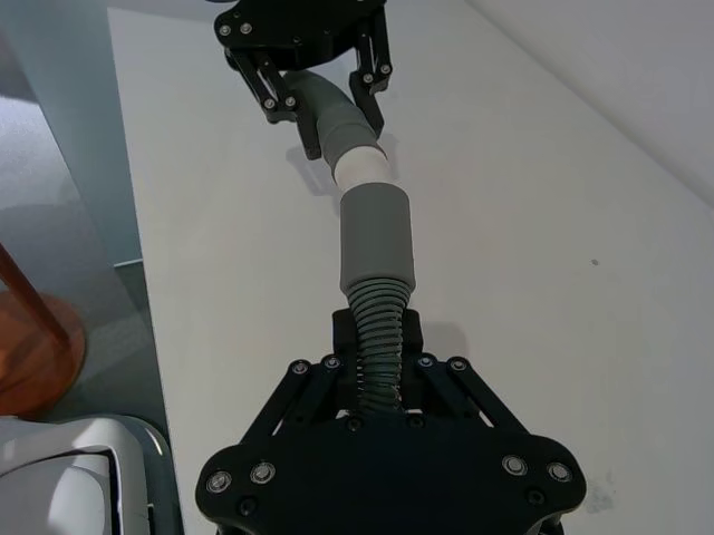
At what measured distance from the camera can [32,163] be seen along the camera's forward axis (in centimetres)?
110.8

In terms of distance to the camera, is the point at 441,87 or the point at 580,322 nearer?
the point at 580,322

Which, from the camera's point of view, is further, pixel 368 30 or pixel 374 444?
pixel 368 30

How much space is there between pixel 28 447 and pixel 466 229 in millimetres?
544

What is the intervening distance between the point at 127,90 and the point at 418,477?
1.544 ft

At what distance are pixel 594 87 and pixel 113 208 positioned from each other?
85.1 cm

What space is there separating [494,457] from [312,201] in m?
0.276

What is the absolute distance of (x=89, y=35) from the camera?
2.065ft

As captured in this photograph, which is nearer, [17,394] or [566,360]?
[566,360]

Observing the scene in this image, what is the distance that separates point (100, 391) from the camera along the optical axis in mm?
773

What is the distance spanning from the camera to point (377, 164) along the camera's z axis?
0.605 ft

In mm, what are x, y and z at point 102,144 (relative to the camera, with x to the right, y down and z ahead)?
(-450, -216, 761)

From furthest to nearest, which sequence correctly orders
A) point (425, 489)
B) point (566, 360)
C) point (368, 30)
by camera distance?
point (566, 360) > point (368, 30) > point (425, 489)

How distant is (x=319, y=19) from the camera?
0.708ft

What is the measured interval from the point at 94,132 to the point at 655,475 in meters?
0.866

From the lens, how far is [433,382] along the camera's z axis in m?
0.141

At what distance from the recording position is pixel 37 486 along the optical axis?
1.491 feet

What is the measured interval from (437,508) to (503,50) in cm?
53.2

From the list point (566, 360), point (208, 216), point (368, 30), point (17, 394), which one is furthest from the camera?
point (17, 394)

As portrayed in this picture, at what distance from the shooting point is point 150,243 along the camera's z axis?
319mm

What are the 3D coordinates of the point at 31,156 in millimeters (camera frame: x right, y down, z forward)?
(-846, -287, 1121)

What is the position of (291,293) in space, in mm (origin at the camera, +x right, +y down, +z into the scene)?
(-46, 18, 300)

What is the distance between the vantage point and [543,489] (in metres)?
0.097
